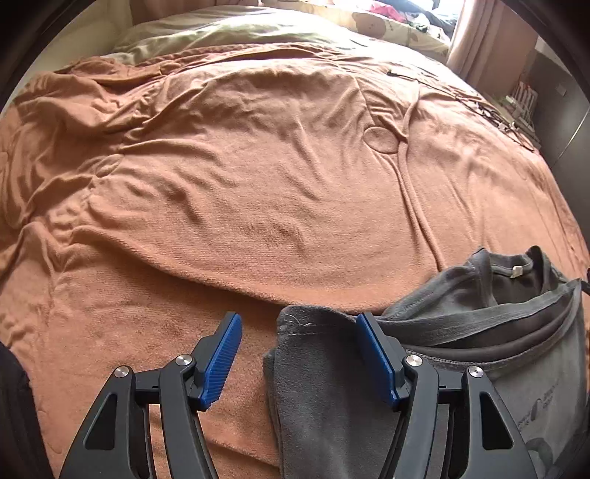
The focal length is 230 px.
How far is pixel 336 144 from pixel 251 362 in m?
0.250

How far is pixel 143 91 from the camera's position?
0.270 meters

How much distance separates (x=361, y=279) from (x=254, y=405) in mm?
121

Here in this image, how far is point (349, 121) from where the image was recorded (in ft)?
0.875

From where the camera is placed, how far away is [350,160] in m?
0.240

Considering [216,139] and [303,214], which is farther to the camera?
[216,139]

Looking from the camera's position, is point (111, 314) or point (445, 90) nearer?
point (111, 314)

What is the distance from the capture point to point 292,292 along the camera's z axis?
0.159m

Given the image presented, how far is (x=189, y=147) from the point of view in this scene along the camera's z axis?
23.5 cm

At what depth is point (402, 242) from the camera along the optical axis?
0.191 meters

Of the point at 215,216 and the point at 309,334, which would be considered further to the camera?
the point at 215,216

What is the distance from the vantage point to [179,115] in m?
0.253

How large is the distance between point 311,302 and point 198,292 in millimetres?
82

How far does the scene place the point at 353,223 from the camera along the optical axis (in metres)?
0.197

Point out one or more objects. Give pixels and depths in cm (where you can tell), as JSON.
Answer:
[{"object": "dark folded garment", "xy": [15, 405]}, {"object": "grey T-shirt", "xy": [461, 295], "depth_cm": 14.6}, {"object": "orange-brown blanket", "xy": [258, 184], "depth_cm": 21.2}]

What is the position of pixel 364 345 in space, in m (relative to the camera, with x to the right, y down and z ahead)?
(0.032, 0.041, 0.095)

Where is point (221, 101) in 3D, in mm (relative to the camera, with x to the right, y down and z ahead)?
(-107, -226, 262)

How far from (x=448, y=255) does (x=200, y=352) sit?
22.1cm
